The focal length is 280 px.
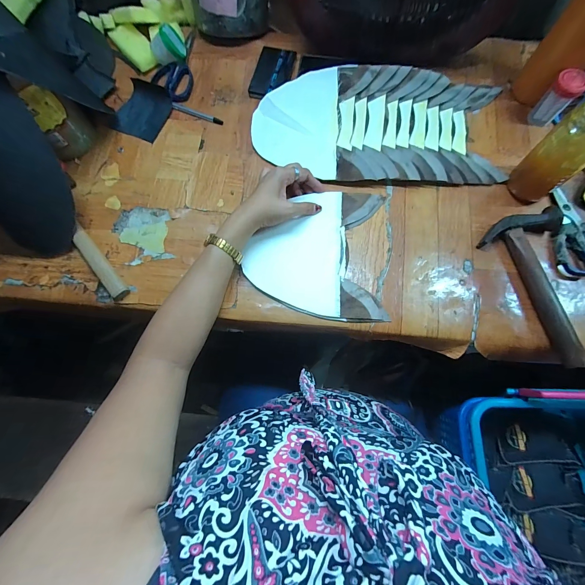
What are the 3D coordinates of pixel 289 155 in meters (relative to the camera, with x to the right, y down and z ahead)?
(-0.005, -0.226, 0.468)

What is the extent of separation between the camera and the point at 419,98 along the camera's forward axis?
48.7 cm

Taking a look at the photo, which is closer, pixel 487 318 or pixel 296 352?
pixel 487 318

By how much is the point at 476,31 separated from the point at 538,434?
2.344ft

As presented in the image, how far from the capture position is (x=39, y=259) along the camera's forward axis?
44.6cm

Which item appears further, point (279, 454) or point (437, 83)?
point (437, 83)

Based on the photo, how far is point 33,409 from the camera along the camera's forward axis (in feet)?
2.953

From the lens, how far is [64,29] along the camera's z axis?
53.9 centimetres

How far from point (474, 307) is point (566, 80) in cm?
37.9

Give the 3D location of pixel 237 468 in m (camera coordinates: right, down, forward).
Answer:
(-0.043, 0.137, 0.221)

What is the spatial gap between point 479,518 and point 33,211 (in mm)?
616

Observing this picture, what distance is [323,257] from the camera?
425 mm

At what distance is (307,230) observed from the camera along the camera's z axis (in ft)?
1.438

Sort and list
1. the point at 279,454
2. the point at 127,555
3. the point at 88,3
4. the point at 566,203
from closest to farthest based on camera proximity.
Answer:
the point at 127,555 < the point at 279,454 < the point at 566,203 < the point at 88,3

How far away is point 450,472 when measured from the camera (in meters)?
0.249

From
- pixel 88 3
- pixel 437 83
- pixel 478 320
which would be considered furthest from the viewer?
pixel 88 3

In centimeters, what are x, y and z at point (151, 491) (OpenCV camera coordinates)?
(-10.4, 14.6, 21.0)

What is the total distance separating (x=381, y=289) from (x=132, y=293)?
1.201 feet

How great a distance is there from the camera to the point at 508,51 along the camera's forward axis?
544 mm

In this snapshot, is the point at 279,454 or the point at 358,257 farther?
the point at 358,257

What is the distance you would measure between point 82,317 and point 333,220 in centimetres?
99.0

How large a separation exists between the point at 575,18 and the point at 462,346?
49.9 centimetres

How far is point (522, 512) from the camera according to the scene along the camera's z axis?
19.90 inches
